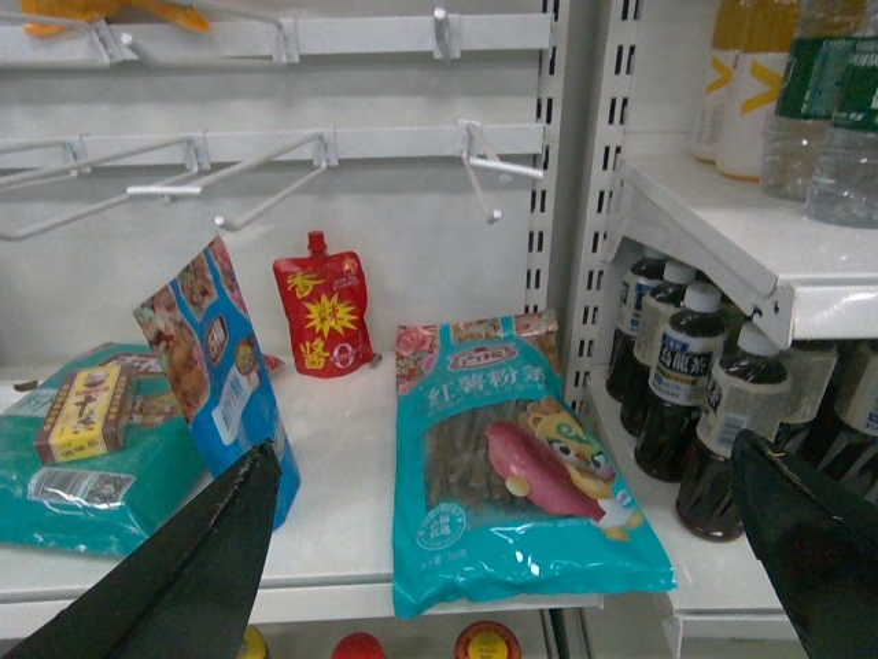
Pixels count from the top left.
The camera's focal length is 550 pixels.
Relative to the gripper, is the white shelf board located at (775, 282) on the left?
Nope.

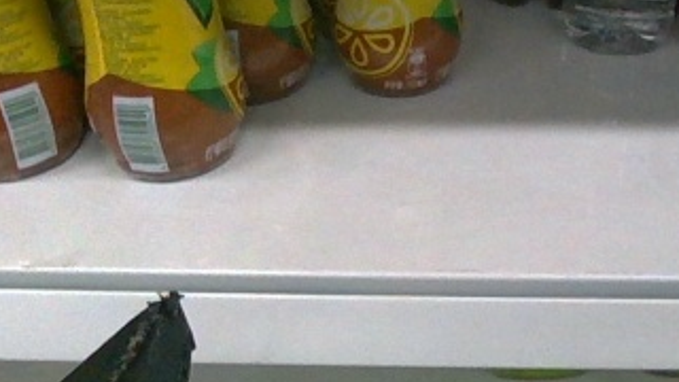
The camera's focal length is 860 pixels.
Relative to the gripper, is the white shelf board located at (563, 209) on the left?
Nope.

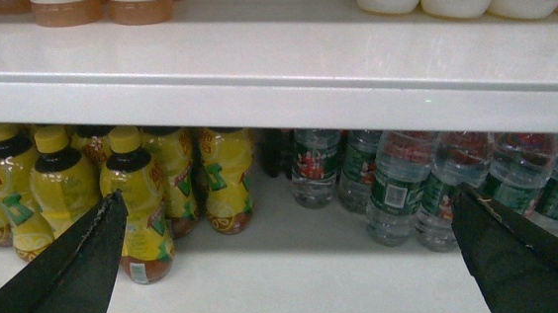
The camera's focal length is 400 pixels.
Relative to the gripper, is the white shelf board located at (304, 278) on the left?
Nope.

